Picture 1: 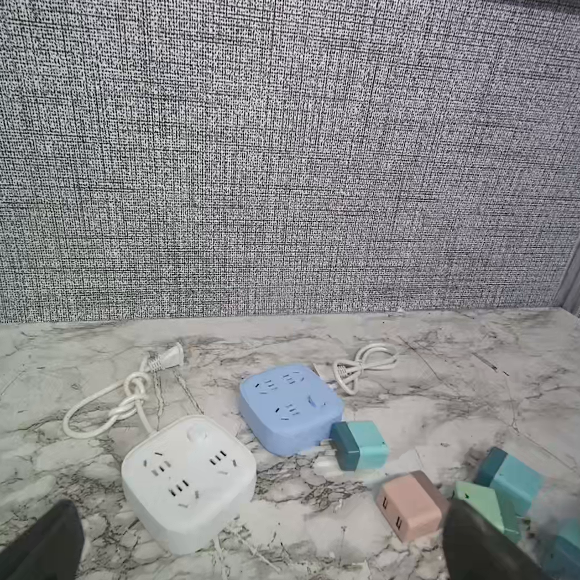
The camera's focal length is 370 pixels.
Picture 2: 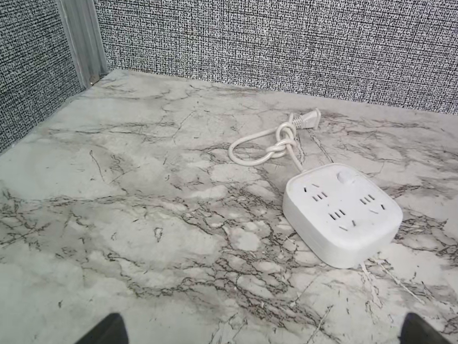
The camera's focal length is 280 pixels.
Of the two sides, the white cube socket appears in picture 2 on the right.
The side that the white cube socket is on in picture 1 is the left.
